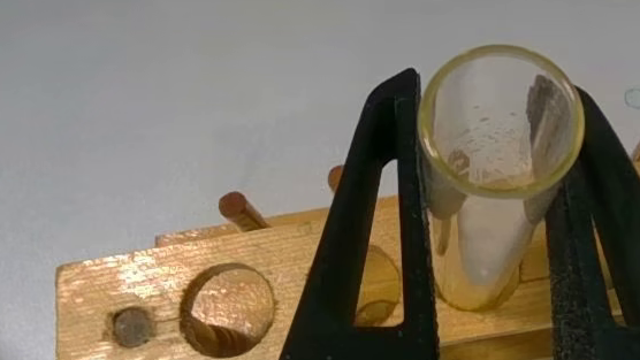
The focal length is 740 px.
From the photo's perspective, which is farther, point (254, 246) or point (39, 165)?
point (39, 165)

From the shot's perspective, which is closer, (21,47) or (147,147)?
(147,147)

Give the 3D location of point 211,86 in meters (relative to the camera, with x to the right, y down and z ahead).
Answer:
(-0.044, -0.039, 0.314)

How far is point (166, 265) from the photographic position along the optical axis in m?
0.192

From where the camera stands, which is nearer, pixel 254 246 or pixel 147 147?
pixel 254 246

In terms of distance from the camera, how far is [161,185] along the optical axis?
11.87 inches

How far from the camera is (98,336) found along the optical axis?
7.45 inches

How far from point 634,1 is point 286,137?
15.4 centimetres

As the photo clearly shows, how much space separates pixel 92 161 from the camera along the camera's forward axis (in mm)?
311

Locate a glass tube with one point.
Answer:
[498, 156]

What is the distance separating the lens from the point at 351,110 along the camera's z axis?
0.297 m

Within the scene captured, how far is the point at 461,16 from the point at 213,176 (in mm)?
120

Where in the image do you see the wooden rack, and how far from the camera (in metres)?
(144, 313), 0.191 metres

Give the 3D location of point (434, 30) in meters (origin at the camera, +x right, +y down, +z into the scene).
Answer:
(0.048, -0.062, 0.303)

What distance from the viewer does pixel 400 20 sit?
0.308m

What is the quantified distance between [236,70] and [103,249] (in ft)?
0.286

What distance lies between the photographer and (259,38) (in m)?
0.317

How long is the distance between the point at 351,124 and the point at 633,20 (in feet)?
0.406

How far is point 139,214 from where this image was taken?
0.299 metres
